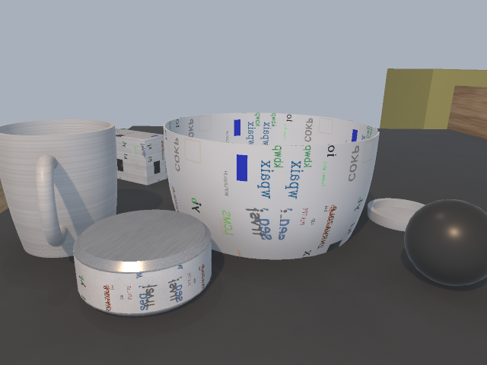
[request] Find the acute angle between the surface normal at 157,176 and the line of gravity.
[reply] 90 deg
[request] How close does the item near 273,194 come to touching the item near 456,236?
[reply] 38 millimeters
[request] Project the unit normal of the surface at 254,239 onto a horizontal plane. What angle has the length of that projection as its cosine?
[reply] 14 deg
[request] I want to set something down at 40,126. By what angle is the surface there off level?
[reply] 90 deg
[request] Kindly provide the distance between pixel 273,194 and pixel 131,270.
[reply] 103 millimeters
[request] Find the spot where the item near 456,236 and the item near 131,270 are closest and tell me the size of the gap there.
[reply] 131 millimeters
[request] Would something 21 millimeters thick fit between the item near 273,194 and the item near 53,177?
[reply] Yes
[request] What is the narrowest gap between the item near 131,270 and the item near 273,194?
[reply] 8 millimeters
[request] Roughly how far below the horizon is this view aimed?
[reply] 17 deg
